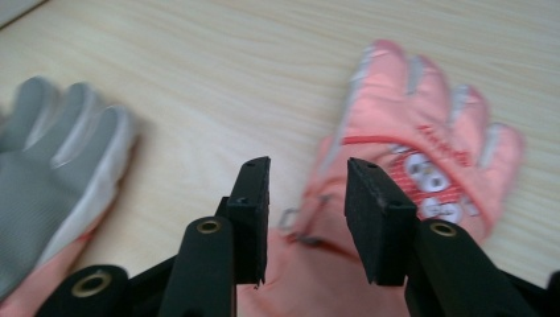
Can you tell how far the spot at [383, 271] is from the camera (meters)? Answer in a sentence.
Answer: From the lens, the spot at [383, 271] is about 0.072 m away.
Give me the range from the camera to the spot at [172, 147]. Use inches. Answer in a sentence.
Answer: The distance from the camera to the spot at [172, 147] is 8.0 in.
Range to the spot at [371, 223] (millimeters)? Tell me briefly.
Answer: The spot at [371, 223] is at a depth of 77 mm.
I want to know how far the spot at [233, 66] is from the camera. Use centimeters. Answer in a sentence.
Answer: Relative to the camera, the spot at [233, 66] sits at a depth of 24.1 cm.
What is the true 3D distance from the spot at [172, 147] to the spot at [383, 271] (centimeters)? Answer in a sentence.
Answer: In the real scene, the spot at [172, 147] and the spot at [383, 271] are separated by 17.0 cm, point to point.
